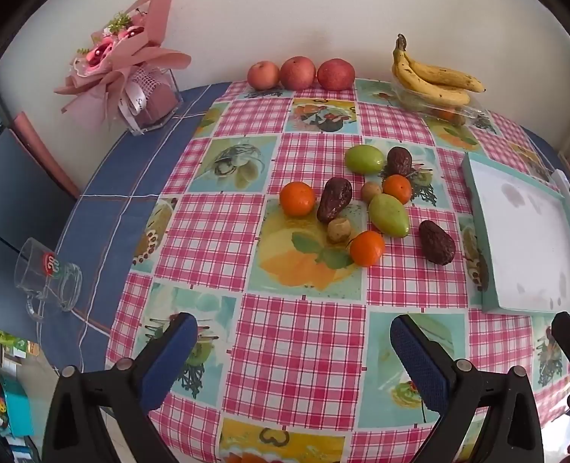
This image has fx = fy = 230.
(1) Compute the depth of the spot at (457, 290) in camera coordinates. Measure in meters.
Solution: 0.195
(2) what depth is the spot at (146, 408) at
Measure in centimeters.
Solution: 5.0
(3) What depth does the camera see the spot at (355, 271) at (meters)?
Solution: 0.223
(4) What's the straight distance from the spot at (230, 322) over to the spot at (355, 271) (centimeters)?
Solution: 13.5
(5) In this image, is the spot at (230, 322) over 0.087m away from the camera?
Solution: yep
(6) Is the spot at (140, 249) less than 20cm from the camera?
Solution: nope
